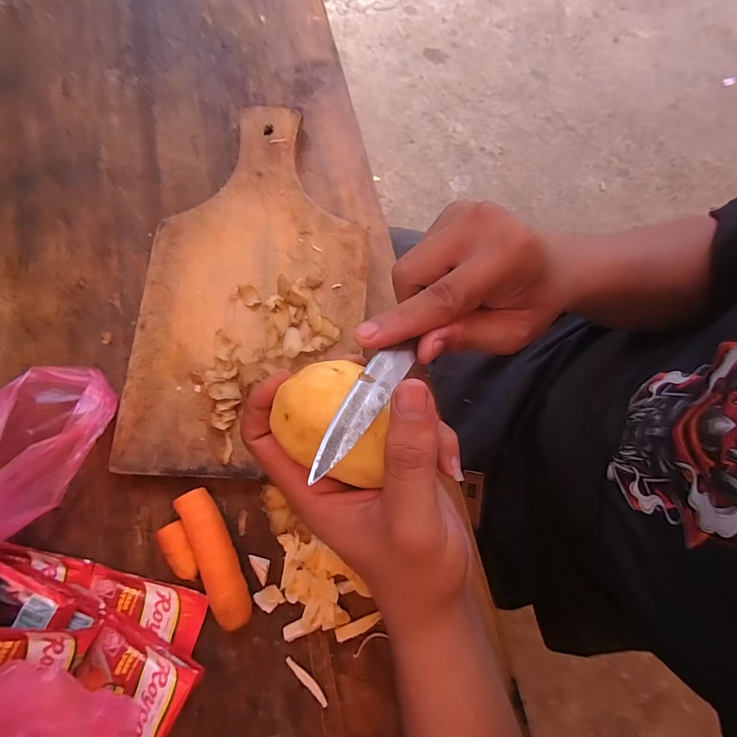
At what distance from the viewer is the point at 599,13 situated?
1.315 meters

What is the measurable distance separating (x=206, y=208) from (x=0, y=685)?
0.302m

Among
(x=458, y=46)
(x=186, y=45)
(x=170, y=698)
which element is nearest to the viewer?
(x=170, y=698)

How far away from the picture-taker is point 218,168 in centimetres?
33.1

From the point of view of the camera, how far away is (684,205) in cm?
116.1

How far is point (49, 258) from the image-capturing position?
1.013ft

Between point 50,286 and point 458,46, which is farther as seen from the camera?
point 458,46

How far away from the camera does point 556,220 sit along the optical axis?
120.2cm

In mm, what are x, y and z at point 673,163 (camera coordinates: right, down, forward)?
(924, -622, 1184)

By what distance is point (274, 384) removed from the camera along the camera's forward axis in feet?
0.602

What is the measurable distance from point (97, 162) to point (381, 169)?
1.077m

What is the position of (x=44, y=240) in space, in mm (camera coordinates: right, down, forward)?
(-259, -102, 312)

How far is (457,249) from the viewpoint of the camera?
0.663 feet

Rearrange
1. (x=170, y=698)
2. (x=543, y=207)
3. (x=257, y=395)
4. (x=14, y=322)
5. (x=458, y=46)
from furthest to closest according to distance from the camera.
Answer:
(x=458, y=46), (x=543, y=207), (x=14, y=322), (x=170, y=698), (x=257, y=395)

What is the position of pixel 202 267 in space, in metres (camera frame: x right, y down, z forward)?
(-0.124, -0.076, 0.293)

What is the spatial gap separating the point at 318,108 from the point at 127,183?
17.5cm

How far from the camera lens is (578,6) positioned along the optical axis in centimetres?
132.8

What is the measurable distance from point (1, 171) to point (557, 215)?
128.9 cm

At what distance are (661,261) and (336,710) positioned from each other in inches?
14.88

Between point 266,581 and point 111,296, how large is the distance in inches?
9.41

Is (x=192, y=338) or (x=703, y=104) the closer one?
(x=192, y=338)

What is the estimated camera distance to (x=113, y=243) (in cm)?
31.4

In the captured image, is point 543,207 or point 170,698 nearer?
point 170,698
